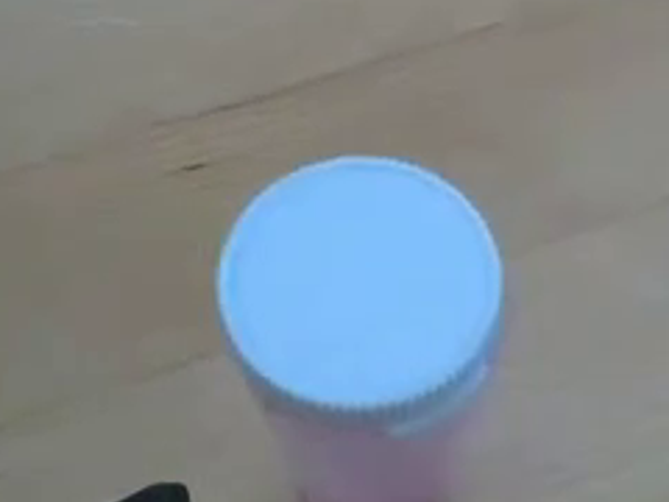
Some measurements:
From this vantage point, how far off is the white cap @ (x=360, y=260)? Use a full sentence.
From the viewpoint of this photo, the white cap @ (x=360, y=260) is 0.08 m away.
Is the width of the white cap @ (x=360, y=260) above 0.01 m? True or false?
true
